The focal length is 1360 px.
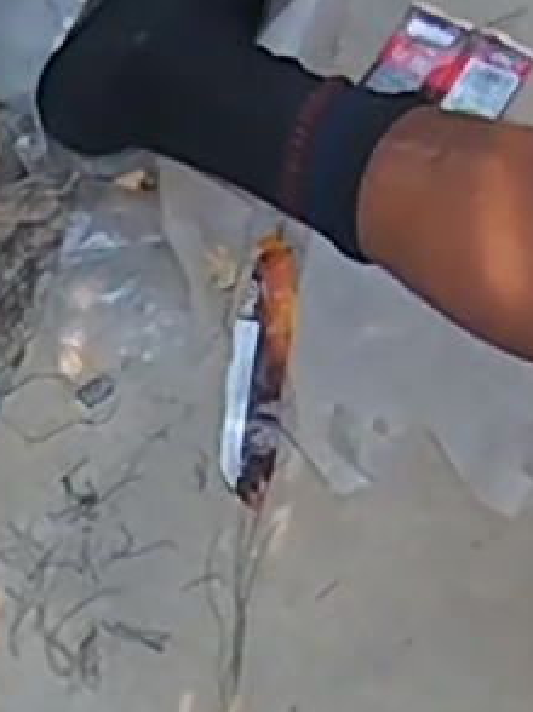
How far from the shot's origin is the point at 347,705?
2.302ft

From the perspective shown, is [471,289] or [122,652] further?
[122,652]

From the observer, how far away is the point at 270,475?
2.477ft

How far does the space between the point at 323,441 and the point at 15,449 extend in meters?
0.175

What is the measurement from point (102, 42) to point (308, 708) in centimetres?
36.3

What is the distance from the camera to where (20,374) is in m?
0.809

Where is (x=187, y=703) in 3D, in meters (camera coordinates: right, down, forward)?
(-0.040, 0.179, 0.699)

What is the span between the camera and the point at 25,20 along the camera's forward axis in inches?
32.44

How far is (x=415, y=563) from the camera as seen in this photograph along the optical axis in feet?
2.417

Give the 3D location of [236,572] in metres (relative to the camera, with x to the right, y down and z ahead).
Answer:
(-0.016, 0.116, 0.730)

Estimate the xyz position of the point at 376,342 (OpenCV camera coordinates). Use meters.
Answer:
(0.063, -0.008, 0.783)

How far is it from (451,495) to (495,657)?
0.299ft

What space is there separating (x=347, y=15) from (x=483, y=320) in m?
0.355

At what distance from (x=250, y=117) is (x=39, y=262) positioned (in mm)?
199

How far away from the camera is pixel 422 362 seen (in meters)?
0.777

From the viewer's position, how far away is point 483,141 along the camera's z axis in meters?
0.614

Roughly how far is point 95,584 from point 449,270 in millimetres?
268

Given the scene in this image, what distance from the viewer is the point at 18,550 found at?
2.440 ft

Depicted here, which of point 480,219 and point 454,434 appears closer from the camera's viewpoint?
point 480,219

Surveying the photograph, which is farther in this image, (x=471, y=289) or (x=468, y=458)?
(x=468, y=458)

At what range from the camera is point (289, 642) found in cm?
71.5
